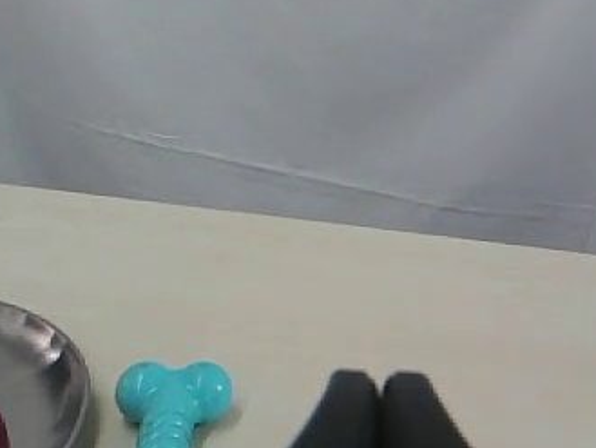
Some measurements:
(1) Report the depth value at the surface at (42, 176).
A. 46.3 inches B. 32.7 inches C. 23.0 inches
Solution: A. 46.3 inches
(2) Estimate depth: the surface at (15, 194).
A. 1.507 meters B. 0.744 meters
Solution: B. 0.744 meters
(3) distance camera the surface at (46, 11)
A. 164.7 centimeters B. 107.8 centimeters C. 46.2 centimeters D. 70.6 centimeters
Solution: B. 107.8 centimeters
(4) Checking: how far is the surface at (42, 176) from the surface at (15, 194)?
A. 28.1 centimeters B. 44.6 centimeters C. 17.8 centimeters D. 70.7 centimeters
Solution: B. 44.6 centimeters
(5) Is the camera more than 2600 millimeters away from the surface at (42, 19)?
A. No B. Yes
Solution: A. No
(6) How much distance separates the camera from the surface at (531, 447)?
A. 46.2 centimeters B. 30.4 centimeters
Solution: A. 46.2 centimeters
